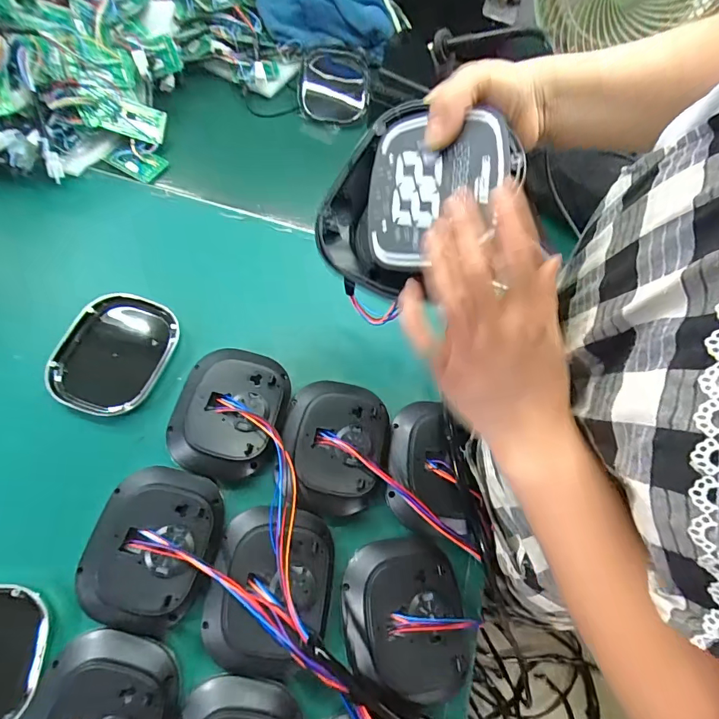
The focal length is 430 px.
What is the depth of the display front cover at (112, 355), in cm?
49.7
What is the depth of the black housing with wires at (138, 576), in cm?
41.1
